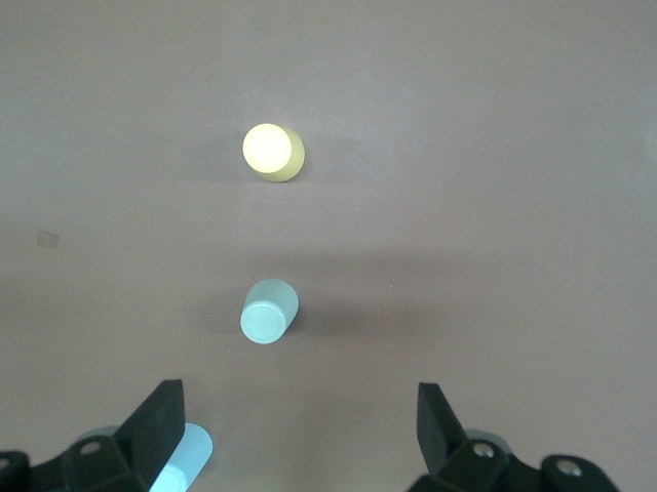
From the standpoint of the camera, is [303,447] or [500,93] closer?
[500,93]

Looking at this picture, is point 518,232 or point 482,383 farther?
point 482,383

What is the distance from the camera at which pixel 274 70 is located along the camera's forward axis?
0.523 metres

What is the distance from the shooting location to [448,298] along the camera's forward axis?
0.568 meters

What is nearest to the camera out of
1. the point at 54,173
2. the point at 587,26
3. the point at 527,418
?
the point at 587,26

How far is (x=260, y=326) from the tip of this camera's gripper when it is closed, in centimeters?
34.0

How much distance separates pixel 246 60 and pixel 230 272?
0.942 feet

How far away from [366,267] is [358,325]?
0.087m

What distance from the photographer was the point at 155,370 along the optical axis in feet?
1.937

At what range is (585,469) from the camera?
9.4 cm

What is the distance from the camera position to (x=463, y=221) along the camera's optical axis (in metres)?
0.551

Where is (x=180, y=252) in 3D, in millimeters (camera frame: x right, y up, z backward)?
(-214, -7, -563)

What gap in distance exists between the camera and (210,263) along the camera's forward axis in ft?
1.852

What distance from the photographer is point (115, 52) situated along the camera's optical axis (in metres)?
0.521

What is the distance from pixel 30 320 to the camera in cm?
58.0

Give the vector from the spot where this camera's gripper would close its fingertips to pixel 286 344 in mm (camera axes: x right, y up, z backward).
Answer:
(-54, -83, -418)

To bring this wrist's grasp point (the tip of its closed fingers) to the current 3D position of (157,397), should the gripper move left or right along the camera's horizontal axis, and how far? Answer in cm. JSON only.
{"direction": "left", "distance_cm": 4.8}

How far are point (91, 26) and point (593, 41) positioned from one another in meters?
0.657

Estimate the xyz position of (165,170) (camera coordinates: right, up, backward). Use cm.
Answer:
(-22.8, 10.6, -54.5)

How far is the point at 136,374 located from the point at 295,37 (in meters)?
0.533

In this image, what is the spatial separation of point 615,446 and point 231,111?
75.0 cm

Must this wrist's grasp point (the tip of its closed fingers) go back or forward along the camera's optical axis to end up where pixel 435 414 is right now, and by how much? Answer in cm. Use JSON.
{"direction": "back", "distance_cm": 4.1}

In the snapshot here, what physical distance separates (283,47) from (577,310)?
0.549 meters

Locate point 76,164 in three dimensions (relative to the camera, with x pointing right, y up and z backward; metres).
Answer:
(-0.352, 0.115, -0.545)

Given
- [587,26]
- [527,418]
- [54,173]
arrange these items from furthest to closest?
[527,418] → [54,173] → [587,26]

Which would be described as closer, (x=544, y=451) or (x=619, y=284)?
(x=619, y=284)

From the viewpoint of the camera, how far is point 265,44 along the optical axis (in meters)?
0.518
